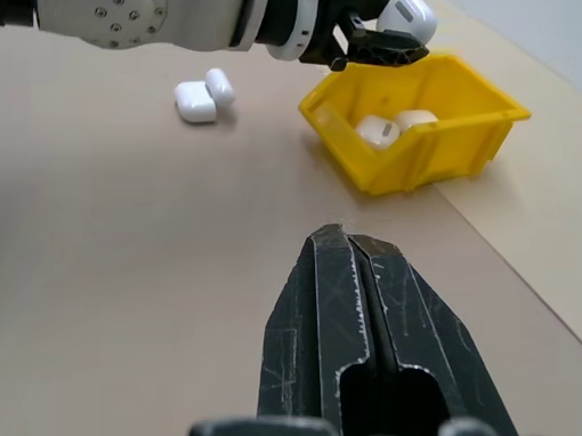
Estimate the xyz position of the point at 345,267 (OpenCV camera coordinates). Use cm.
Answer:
(0.9, 0.8, 7.2)

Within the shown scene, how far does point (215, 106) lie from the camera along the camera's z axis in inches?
16.05

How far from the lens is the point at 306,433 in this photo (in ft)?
0.15

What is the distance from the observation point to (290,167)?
0.40 metres

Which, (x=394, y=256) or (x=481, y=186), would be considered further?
(x=481, y=186)

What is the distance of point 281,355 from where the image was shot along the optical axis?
61mm

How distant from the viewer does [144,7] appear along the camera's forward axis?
0.27 m

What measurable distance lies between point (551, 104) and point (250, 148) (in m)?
0.43

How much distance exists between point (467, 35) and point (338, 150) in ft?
1.58

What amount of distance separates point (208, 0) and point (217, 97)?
131 mm

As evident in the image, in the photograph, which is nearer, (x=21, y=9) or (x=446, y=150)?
(x=21, y=9)

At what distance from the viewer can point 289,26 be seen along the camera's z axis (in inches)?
12.30

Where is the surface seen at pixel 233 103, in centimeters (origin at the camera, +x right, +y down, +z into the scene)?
(-5.7, -11.5, 45.5)

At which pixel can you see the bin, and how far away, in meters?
[434, 151], 0.353 meters

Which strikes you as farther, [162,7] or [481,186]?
[481,186]

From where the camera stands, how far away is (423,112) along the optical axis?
0.44 metres

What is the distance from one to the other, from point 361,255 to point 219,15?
256 millimetres

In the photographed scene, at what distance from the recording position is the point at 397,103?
44.4 cm
